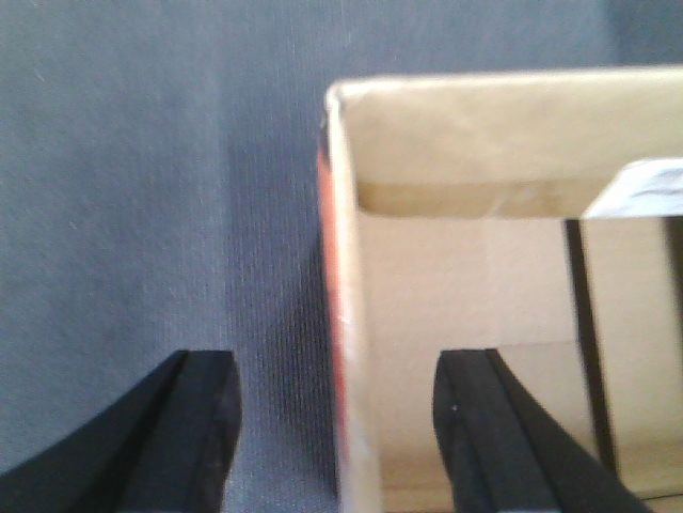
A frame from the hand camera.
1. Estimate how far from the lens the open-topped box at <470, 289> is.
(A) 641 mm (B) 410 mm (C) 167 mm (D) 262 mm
(D)
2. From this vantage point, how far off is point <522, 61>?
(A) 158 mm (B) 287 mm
(B)
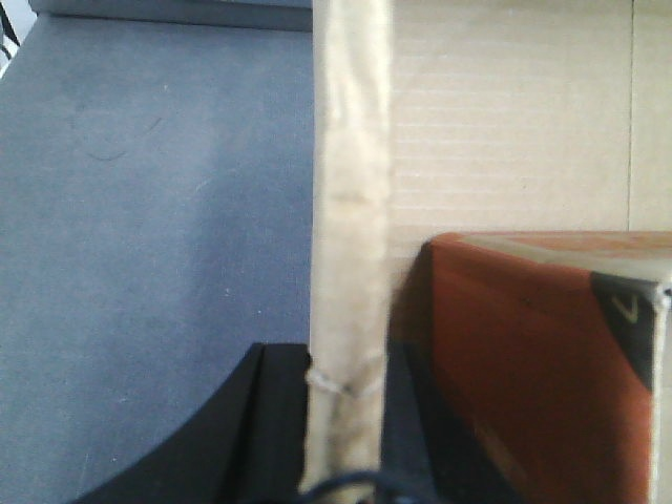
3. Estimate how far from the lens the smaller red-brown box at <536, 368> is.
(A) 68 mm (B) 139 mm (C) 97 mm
(B)
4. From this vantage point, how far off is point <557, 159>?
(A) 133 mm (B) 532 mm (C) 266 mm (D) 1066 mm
(C)
